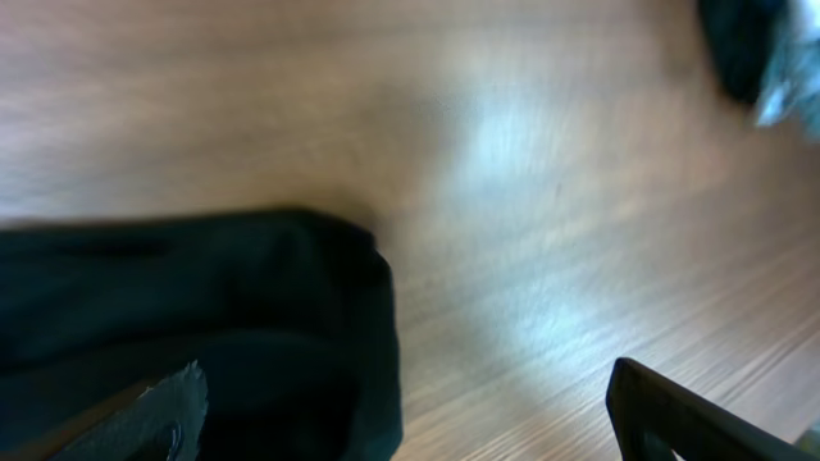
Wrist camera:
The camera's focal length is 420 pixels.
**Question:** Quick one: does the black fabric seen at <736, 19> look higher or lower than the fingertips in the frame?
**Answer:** higher

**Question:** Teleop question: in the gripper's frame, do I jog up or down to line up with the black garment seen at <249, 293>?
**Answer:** down

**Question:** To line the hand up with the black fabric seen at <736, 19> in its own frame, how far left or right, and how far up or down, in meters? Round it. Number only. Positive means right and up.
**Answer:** [0.27, 0.08]

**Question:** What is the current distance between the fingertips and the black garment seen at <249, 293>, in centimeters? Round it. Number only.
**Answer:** 14

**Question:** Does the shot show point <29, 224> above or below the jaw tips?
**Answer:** above

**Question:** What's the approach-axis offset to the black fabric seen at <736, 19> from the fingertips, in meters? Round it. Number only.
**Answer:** 0.31

